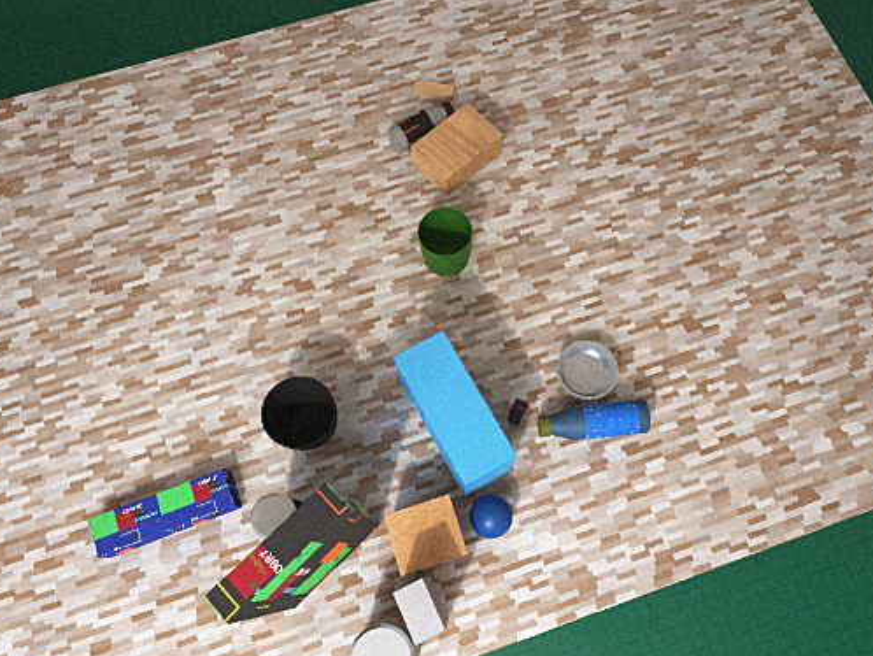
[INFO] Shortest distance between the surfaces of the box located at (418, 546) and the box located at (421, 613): 1 centimeter
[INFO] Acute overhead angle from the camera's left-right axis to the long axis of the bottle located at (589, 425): 5 degrees
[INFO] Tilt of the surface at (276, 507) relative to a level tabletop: 1 degree
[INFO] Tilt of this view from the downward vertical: 21 degrees
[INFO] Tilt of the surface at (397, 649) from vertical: 89 degrees
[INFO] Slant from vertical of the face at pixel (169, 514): 90 degrees
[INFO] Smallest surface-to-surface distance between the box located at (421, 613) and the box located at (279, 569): 8 centimeters
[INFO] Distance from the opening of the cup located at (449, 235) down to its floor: 7 centimeters
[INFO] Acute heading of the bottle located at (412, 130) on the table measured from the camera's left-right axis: 33 degrees
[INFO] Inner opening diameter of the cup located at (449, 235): 8 centimeters
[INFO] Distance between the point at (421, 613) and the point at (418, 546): 10 centimeters
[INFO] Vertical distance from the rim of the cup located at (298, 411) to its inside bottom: 8 centimeters
